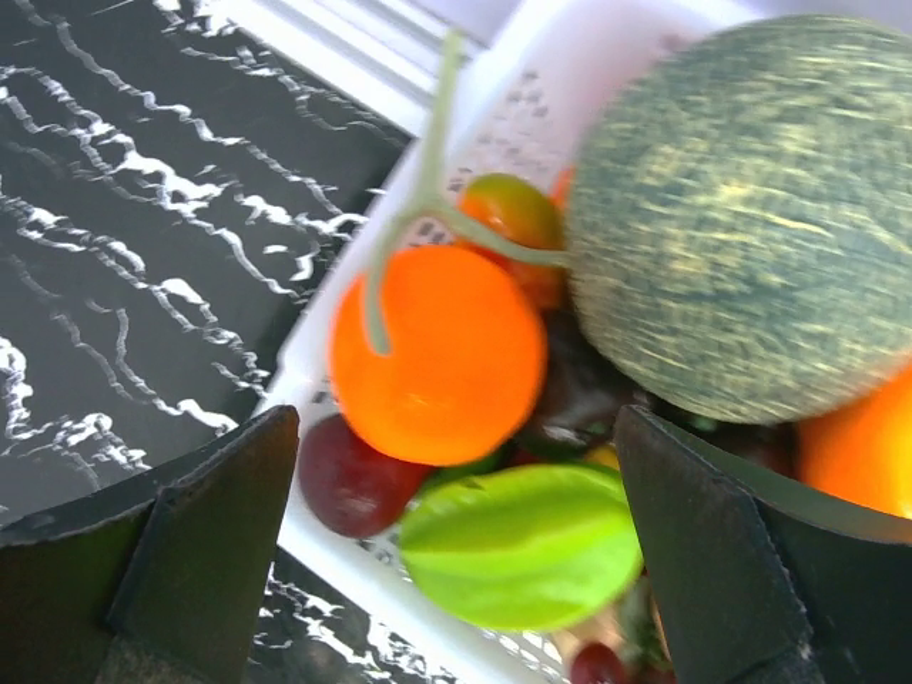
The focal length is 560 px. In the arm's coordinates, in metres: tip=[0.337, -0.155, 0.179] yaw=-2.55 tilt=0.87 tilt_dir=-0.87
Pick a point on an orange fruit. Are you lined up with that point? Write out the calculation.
Orange fruit: at (453, 388)
Spot straight below the gripper: (467, 408)
Error right in the picture: about -0.004 m
Error up in the picture: about 0.006 m
Picture right, in the arm's axes = (cos(yaw), sin(yaw)) = (cos(-2.55), sin(-2.55)) = (-0.830, -0.558)
Picture up, in the arm's axes = (-sin(yaw), cos(yaw)) = (0.558, -0.830)
Move = error right * picture right + error up * picture up = -0.004 * (-0.830, -0.558) + 0.006 * (0.558, -0.830) = (0.007, -0.003) m
New position = tip + move = (0.337, -0.155) + (0.007, -0.003) = (0.344, -0.158) m
Distance to move = sqrt(0.007^2 + (-0.003)^2) = 0.008 m
Lined up (within 0.02 m)? 0.008 < 0.02, so yes
